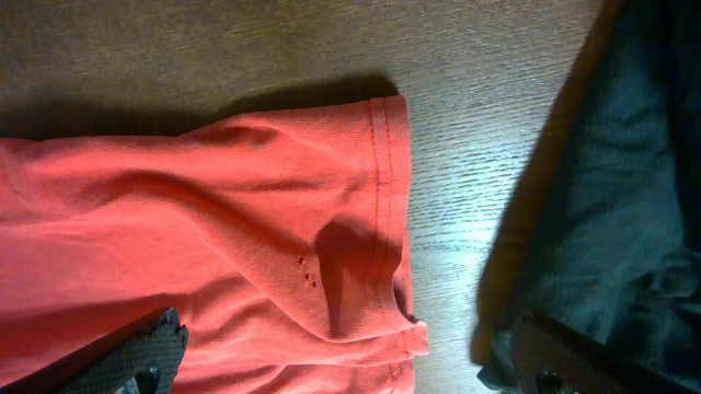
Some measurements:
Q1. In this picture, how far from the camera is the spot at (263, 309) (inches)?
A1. 7.7in.

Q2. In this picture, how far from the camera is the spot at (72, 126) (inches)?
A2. 6.0in.

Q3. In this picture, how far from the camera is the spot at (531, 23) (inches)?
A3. 5.5in.

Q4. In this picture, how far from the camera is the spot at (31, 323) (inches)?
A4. 7.8in.

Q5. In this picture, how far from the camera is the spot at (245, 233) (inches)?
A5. 6.5in.

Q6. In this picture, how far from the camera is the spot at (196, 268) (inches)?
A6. 7.3in.

